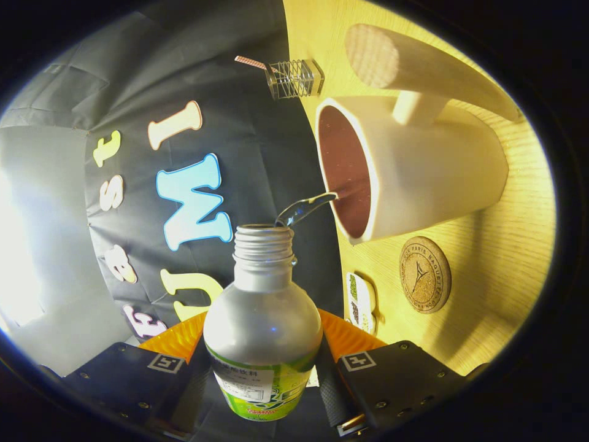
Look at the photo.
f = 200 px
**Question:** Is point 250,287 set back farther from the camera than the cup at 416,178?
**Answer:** Yes.

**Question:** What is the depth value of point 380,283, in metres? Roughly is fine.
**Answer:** That's 0.27 metres.

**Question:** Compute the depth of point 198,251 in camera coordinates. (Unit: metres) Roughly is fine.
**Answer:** 0.66 metres from the camera.

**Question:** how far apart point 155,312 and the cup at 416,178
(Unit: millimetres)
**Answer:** Roughly 1098 millimetres.

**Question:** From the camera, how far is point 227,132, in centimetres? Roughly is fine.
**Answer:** It's roughly 63 centimetres from the lens.

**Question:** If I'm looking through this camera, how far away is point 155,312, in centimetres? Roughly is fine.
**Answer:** Looks like 71 centimetres.

